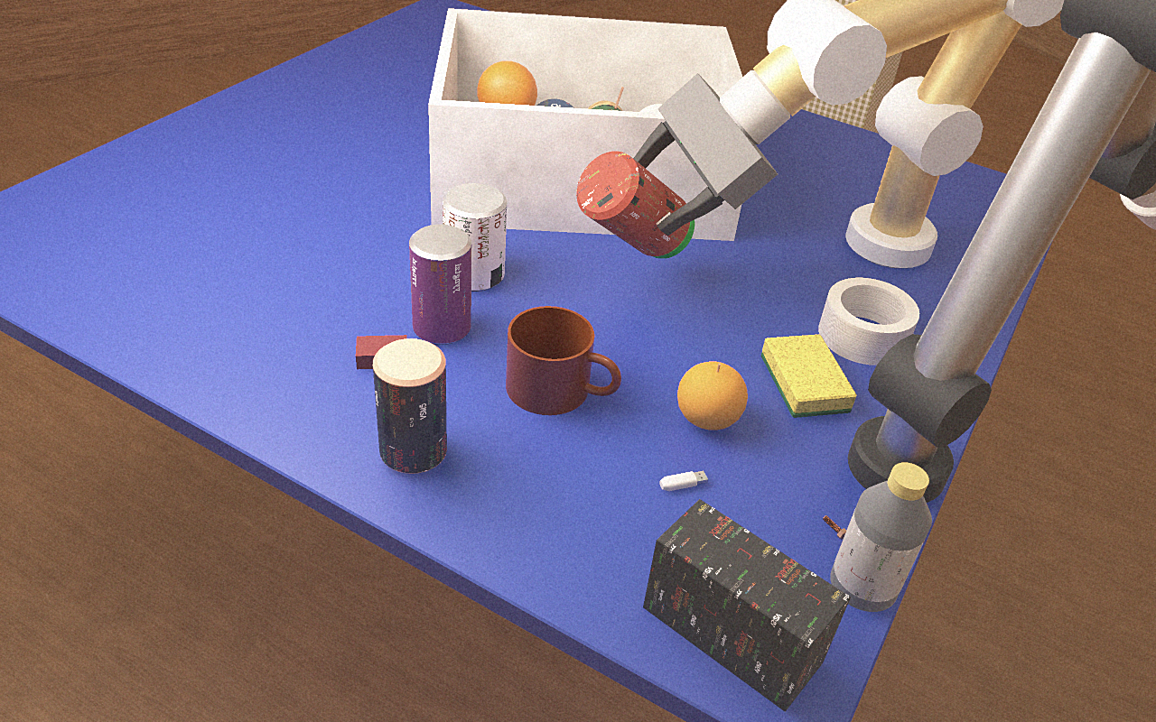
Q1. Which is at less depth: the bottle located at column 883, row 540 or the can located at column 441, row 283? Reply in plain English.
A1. Between the bottle located at column 883, row 540 and the can located at column 441, row 283, the one closer to the camera is the bottle.

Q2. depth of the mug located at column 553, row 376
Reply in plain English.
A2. The distance from the camera to the mug located at column 553, row 376 comes out to 1.003m.

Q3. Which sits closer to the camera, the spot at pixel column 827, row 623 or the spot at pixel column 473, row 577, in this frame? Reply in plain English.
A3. In the comparison between the spot at pixel column 827, row 623 and the spot at pixel column 473, row 577, the closer to the camera is the spot at pixel column 827, row 623.

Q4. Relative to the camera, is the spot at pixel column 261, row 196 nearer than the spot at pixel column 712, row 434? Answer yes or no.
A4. No.

